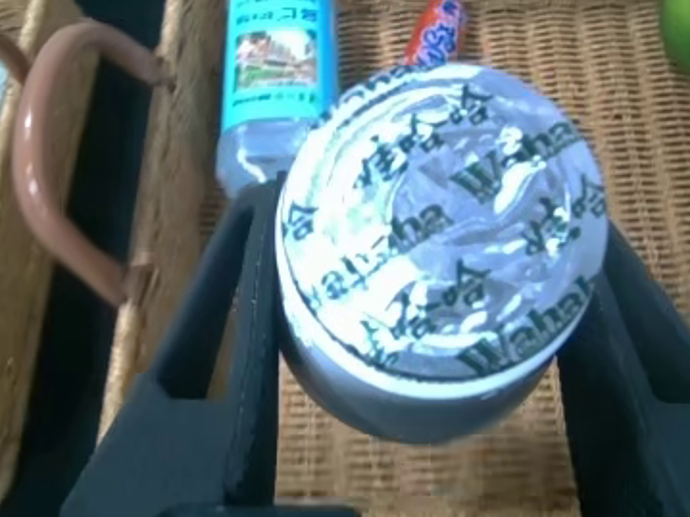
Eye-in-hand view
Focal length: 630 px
The z-distance from the camera to the foil cap near (441, 246) is 7.9 centimetres.
The point at (81, 310) is at a depth of 33.1 centimetres.
From where the picture was taken, the point at (214, 60) is about 34.9 centimetres away.
From the look of it, the point at (500, 483) is 28.0 centimetres from the camera.
The distance from the camera to the point at (104, 268) comes out to 24.6 centimetres.
The range from the camera to the point at (454, 170) is 8.2 centimetres.
Comparing how far the point at (58, 406) and the point at (489, 52) are from the camera, the farther is the point at (489, 52).
